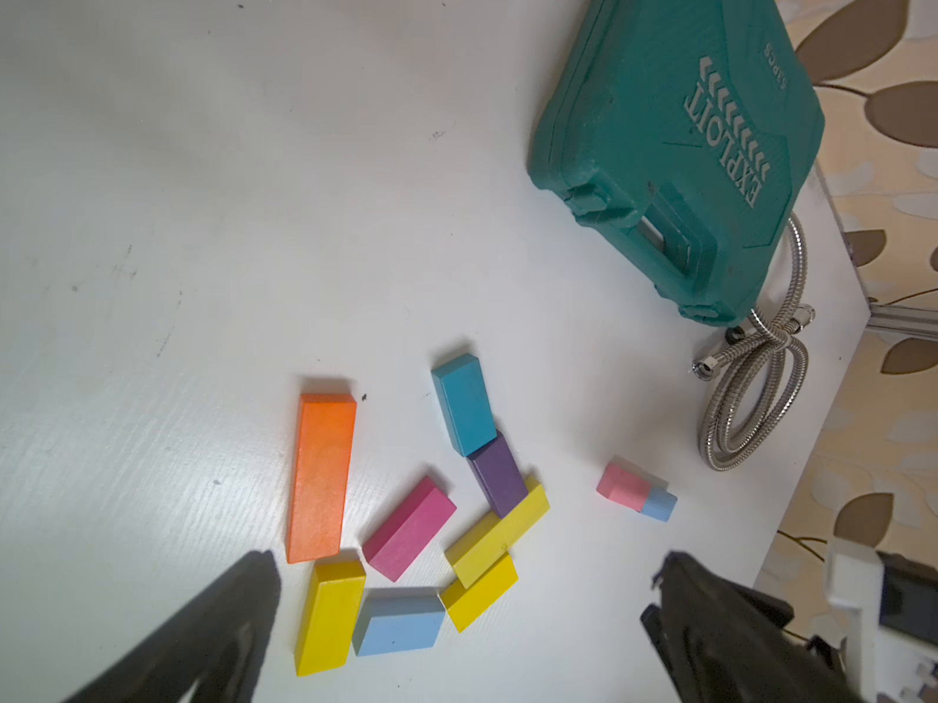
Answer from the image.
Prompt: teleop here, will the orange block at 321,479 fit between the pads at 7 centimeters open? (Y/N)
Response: Y.

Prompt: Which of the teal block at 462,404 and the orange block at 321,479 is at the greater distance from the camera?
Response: teal block

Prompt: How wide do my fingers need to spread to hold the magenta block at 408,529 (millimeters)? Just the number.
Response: 32

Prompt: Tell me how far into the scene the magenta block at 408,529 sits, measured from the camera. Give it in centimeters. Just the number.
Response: 25.7

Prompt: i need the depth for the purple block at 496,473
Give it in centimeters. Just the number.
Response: 28.8

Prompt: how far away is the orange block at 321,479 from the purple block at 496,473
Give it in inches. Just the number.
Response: 4.9

